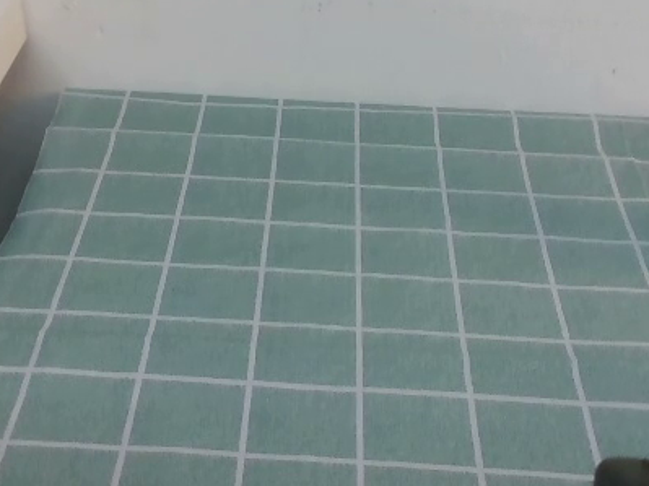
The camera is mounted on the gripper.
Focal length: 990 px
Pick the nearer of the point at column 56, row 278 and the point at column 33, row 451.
Of the point at column 33, row 451 and the point at column 56, row 278, the one nearer the lens is the point at column 33, row 451.

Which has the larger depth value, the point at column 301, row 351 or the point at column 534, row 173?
Checking the point at column 301, row 351 against the point at column 534, row 173, the farther from the camera turns out to be the point at column 534, row 173.

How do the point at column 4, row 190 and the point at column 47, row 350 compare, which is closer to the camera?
Measured from the camera, the closer of the point at column 4, row 190 and the point at column 47, row 350 is the point at column 47, row 350.

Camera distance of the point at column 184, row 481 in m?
The estimated depth of the point at column 184, row 481 from the camera is 0.381 m.

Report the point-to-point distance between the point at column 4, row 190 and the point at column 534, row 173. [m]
The direct distance between the point at column 4, row 190 and the point at column 534, row 173 works out to 0.354 m.

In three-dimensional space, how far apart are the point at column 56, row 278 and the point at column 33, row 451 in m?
Going straight from the point at column 56, row 278 to the point at column 33, row 451 covers 0.110 m.

